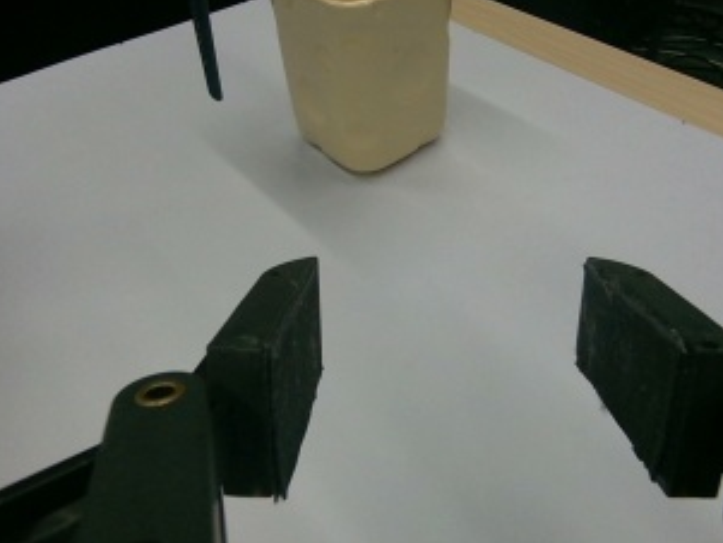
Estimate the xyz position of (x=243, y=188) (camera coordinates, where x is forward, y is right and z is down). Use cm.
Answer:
(33.2, -7.2, -5.2)

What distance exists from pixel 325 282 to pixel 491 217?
0.338 ft

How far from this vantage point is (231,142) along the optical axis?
1.202 feet

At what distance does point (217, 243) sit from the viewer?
302 mm

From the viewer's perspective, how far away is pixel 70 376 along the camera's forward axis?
252 millimetres

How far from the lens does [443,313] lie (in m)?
0.256

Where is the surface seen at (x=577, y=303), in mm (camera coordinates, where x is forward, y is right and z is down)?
(251, 108, 16)

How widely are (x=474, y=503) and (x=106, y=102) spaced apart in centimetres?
38.6

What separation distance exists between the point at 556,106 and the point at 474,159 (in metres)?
0.089

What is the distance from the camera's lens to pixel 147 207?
0.327m

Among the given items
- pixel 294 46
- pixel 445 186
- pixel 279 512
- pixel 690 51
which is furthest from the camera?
pixel 690 51

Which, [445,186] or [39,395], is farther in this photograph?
[445,186]

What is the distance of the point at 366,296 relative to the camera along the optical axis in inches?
10.51

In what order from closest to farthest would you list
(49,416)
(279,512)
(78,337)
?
(279,512)
(49,416)
(78,337)

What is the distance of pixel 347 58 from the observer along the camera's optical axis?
26.4 cm

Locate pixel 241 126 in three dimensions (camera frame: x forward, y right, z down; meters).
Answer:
(0.379, -0.084, -0.104)

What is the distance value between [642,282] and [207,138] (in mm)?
339

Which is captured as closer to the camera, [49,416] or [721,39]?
[49,416]

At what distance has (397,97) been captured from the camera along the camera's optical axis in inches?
11.59

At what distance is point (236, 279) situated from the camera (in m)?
0.282

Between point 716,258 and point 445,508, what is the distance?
19.6cm

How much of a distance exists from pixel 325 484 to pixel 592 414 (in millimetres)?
114

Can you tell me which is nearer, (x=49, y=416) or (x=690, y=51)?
(x=49, y=416)
